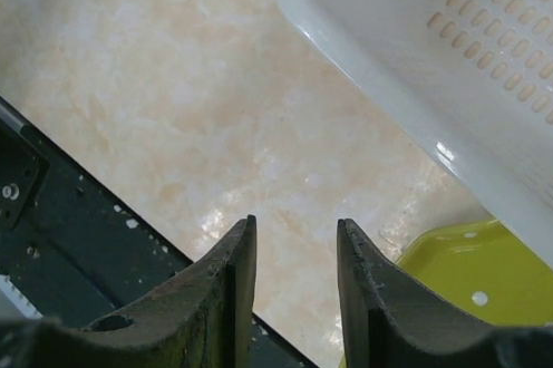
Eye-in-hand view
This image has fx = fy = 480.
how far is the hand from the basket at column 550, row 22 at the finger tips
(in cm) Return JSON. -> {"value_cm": 19.6}
